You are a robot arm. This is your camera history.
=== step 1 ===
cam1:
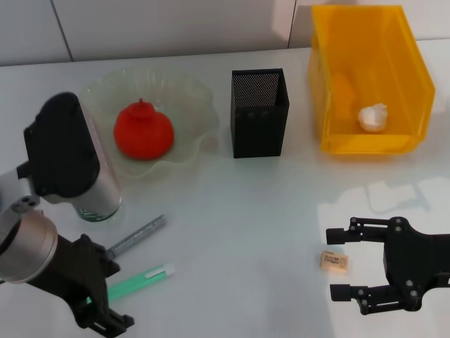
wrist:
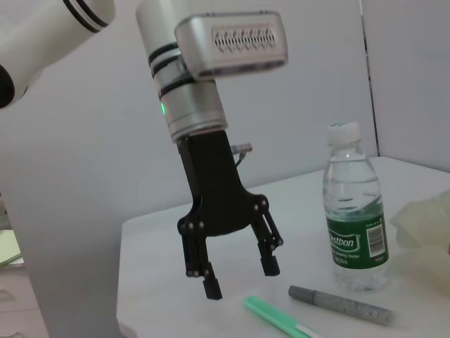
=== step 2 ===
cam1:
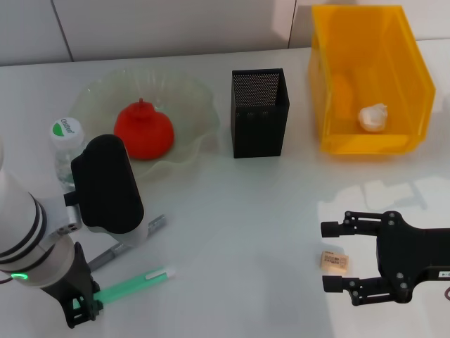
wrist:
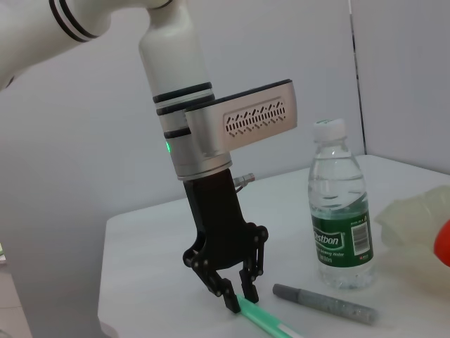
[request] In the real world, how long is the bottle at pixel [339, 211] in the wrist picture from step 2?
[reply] approximately 0.179 m
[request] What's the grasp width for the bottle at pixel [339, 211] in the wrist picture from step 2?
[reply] approximately 0.061 m
